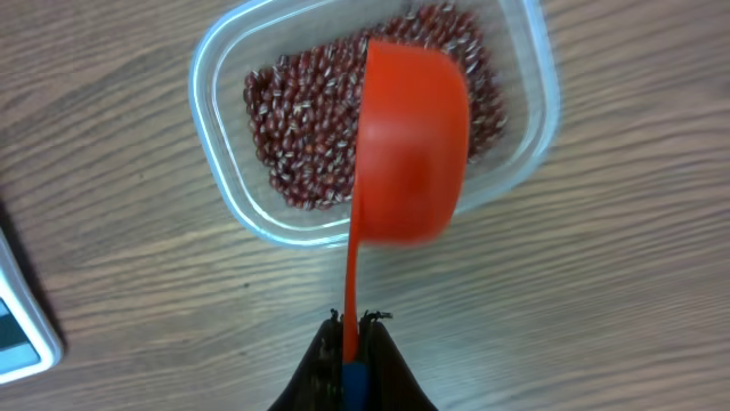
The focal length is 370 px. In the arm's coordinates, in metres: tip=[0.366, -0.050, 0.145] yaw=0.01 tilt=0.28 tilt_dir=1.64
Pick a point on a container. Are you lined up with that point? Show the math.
Container: pixel (305, 30)
Where the gripper would land: (367, 222)
Offset right in the picture ≈ -0.036 m
Offset up in the picture ≈ 0.113 m
Picture right, in the arm's axes = (cos(yaw), sin(yaw)) = (cos(0.01), sin(0.01)) = (1.000, 0.010)
Picture up, in the arm's axes = (-sin(yaw), cos(yaw)) = (-0.010, 1.000)
Move = offset right × picture right + offset up × picture up = -0.036 × (1.000, 0.010) + 0.113 × (-0.010, 1.000) = (-0.037, 0.113) m
Target = tip + move = (0.366, -0.050) + (-0.037, 0.113) = (0.329, 0.063) m
Distance to move = √((-0.037)² + 0.113²) = 0.119 m
Lined up (within 0.02 m)? 0.119 ≥ 0.02, so no
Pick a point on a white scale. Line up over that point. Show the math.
White scale: pixel (31, 352)
Where the gripper would land: (367, 222)
Offset right in the picture ≈ -0.228 m
Offset up in the picture ≈ -0.091 m
Picture right, in the arm's axes = (cos(yaw), sin(yaw)) = (cos(0.01), sin(0.01)) = (1.000, 0.010)
Picture up, in the arm's axes = (-sin(yaw), cos(yaw)) = (-0.010, 1.000)
Move = offset right × picture right + offset up × picture up = -0.228 × (1.000, 0.010) + (-0.091) × (-0.010, 1.000) = (-0.227, -0.093) m
Target = tip + move = (0.366, -0.050) + (-0.227, -0.093) = (0.139, -0.143) m
Distance to move = √((-0.227)² + (-0.093)²) = 0.245 m
Already lined up (within 0.02 m)? 0.245 ≥ 0.02, so no
